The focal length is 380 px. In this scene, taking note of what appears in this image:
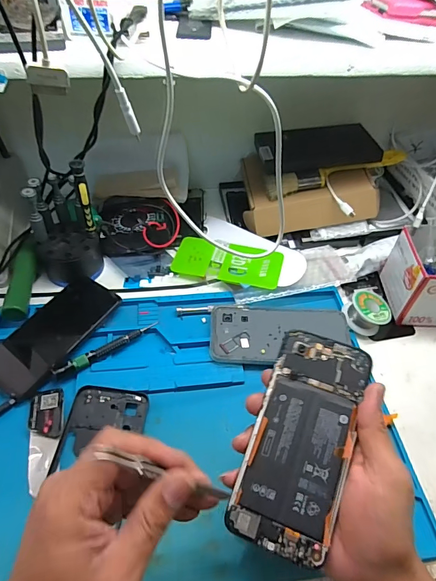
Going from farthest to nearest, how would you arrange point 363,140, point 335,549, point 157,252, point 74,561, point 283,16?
point 363,140 → point 157,252 → point 283,16 → point 335,549 → point 74,561

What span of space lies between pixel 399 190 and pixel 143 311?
1.630ft

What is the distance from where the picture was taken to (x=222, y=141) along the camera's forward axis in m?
0.649

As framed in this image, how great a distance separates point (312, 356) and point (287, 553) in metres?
0.147

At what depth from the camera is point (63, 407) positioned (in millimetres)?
414

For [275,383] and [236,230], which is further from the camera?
[236,230]

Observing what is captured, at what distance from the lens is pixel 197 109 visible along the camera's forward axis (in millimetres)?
613

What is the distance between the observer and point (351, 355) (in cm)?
32.5

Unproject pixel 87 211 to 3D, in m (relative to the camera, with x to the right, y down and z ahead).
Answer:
(-0.166, -0.101, 0.487)

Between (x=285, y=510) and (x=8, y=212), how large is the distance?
51.5 cm

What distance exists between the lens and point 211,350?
46.1cm

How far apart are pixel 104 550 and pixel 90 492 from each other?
35 mm

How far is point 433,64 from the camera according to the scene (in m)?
0.413

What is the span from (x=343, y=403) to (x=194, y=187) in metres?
0.486

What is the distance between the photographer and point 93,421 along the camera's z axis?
1.330 feet

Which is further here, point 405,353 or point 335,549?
point 405,353

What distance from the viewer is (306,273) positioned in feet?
1.782

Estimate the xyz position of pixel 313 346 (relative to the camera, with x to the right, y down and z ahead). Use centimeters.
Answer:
(8.3, 4.9, 33.3)

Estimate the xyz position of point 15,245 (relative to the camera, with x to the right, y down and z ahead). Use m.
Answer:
(-0.276, -0.062, 0.522)

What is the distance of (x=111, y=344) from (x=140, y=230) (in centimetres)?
17.6

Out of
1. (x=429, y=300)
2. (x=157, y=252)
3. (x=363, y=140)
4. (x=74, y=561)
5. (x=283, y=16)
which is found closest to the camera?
(x=74, y=561)

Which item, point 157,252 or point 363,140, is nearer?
point 157,252

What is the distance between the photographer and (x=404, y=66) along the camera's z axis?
41.2cm
